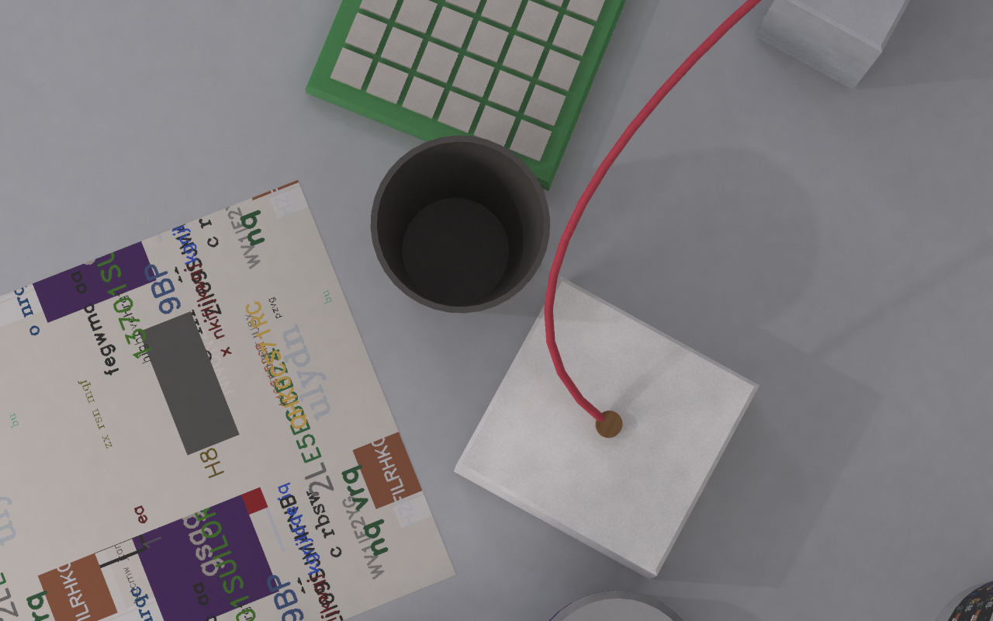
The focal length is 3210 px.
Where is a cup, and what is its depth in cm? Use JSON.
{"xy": [460, 223], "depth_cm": 158.5}
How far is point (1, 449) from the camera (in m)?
1.566
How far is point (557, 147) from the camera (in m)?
1.581
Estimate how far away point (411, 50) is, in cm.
158.1
